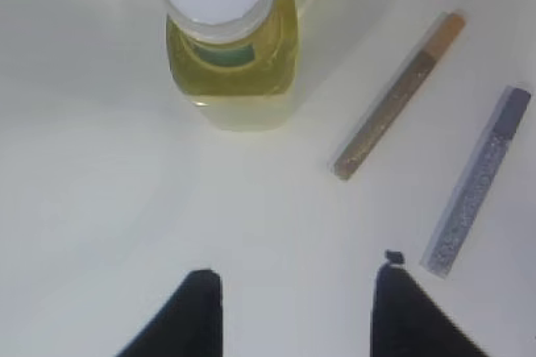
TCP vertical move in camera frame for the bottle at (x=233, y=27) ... up
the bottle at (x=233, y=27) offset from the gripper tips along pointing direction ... 5.1 inches
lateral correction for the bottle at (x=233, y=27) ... left by 0.8 inches
